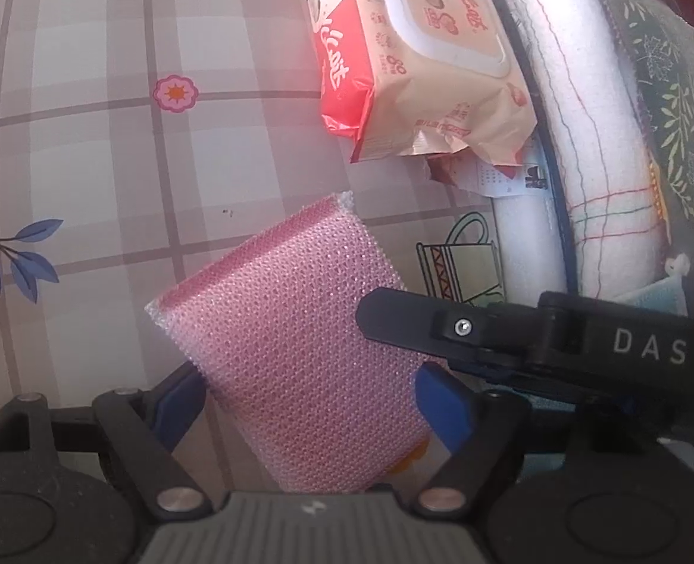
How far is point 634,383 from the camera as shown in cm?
7.0

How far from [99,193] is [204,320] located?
0.272 ft

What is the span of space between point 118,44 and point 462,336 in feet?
0.65

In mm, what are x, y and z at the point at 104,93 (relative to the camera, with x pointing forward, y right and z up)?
(164, -108, 84)

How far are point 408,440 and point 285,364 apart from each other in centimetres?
5.0

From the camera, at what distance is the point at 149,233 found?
0.17m

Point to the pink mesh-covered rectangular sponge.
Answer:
[296, 337]

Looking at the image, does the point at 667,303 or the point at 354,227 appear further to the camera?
the point at 667,303

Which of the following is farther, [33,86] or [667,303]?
[667,303]

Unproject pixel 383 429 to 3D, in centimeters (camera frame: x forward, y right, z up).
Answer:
(13.9, 1.2, -4.8)

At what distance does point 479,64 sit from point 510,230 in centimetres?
10.3

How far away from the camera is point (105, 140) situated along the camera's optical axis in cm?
16.3

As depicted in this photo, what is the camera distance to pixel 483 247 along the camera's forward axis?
244 millimetres

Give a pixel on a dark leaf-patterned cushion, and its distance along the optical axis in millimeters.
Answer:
[665,99], 234 millimeters

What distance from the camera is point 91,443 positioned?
76 mm

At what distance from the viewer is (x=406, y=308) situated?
4.61 inches

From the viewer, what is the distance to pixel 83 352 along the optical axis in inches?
5.88

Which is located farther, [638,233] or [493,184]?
[493,184]

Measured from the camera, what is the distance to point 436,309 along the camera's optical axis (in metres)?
0.11
